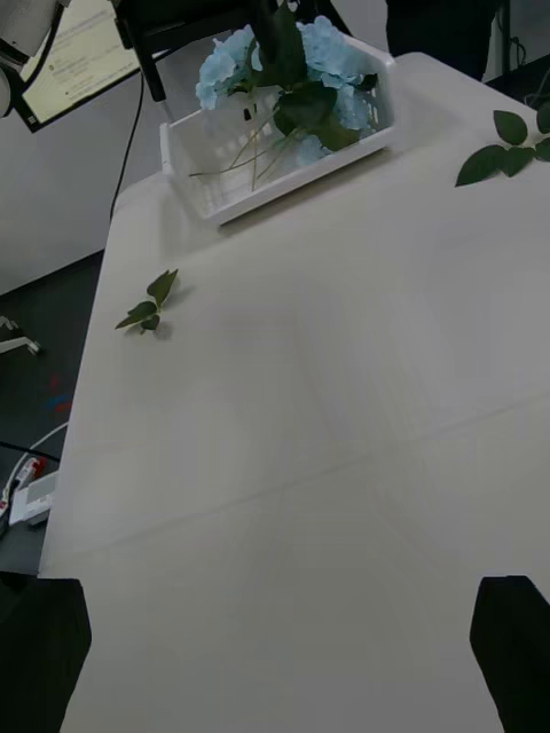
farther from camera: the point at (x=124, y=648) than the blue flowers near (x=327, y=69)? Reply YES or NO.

NO

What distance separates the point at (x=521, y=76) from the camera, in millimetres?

Estimated at 2141 millimetres.

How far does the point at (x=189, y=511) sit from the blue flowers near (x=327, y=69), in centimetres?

Roughly 62.8 centimetres in a straight line.

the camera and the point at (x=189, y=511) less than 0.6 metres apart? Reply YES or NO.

YES

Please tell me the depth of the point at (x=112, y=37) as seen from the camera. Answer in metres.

I'd estimate 1.546 metres.

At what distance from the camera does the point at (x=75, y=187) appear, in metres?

It's 2.417 metres away.

